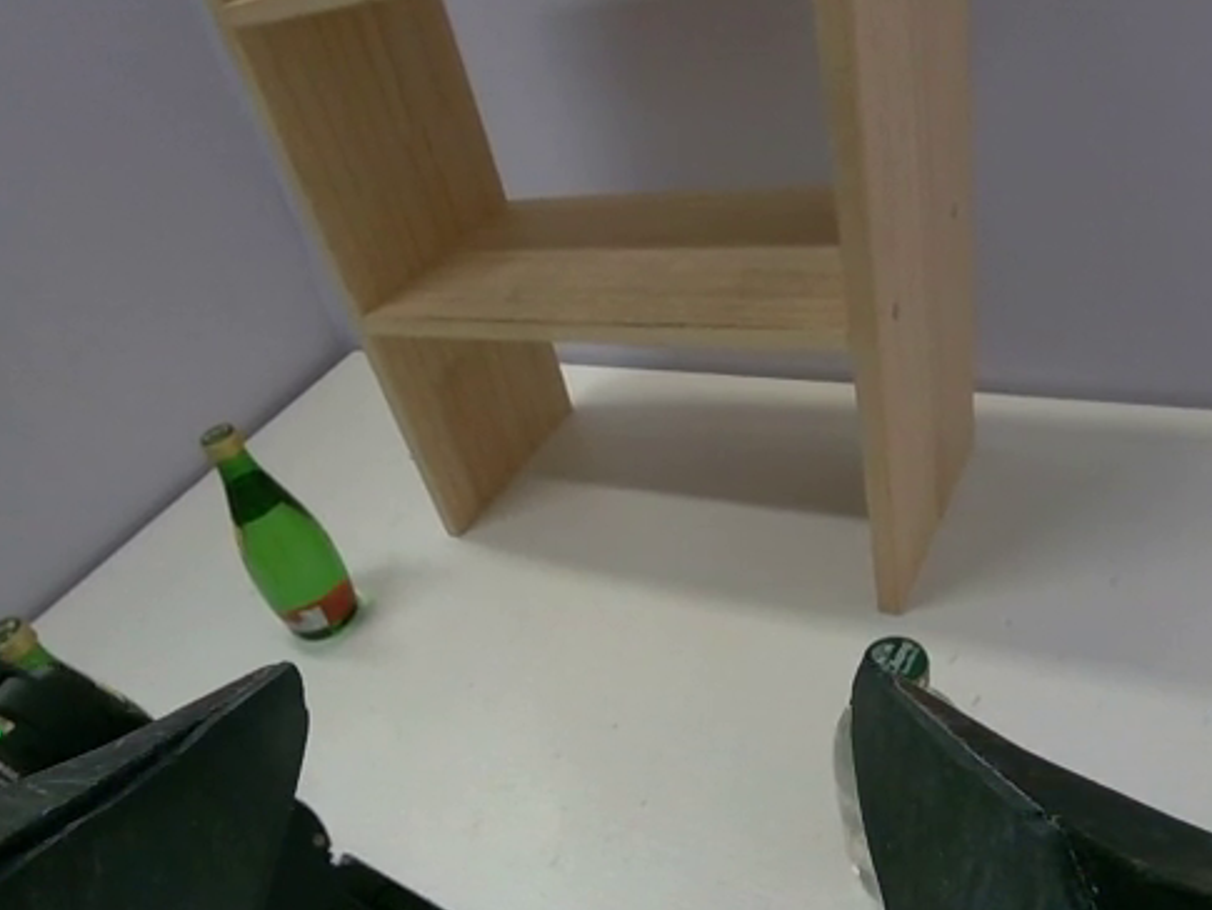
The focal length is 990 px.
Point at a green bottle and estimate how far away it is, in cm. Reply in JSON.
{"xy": [296, 568], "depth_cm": 75.7}
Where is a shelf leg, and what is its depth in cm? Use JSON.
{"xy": [890, 26], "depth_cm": 47.3}
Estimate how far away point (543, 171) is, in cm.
90.2
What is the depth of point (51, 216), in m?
0.902
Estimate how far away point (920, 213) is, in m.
0.561
